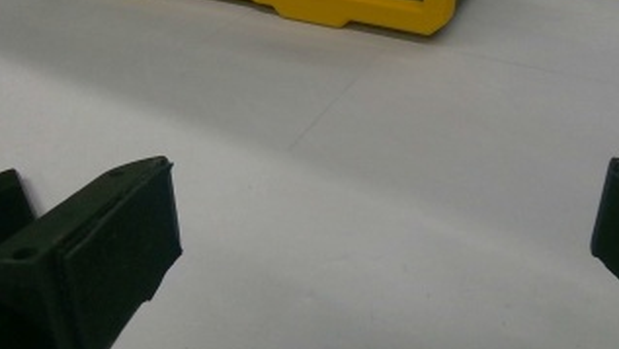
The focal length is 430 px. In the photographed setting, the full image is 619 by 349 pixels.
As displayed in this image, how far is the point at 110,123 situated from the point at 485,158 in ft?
0.644

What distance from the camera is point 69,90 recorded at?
0.266 meters

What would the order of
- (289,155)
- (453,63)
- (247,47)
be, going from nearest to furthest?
(289,155), (453,63), (247,47)

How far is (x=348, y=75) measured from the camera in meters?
0.259

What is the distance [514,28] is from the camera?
29.4cm

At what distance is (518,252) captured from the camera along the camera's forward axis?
0.156 meters

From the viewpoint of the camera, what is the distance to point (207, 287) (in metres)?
0.158

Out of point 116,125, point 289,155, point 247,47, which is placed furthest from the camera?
point 247,47

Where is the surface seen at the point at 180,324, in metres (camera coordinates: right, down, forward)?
(-0.043, 0.051, 0.149)

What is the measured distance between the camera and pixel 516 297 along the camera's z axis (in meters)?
0.143

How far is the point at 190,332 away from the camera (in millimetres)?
146

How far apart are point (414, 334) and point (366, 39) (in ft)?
0.699

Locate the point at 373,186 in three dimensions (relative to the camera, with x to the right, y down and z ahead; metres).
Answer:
(0.029, 0.005, 0.188)

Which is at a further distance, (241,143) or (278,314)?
(241,143)

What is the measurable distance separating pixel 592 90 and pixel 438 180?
4.95 inches

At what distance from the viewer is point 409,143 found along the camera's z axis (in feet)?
0.682

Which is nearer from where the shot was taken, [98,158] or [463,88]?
[98,158]

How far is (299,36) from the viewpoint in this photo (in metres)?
0.303

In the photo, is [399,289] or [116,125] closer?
[399,289]

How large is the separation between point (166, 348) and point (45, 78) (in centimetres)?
21.3

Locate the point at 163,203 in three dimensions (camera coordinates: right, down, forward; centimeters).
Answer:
(-2.7, 0.5, 8.1)

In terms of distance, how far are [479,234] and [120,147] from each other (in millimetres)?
177

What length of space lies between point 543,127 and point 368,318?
0.464ft
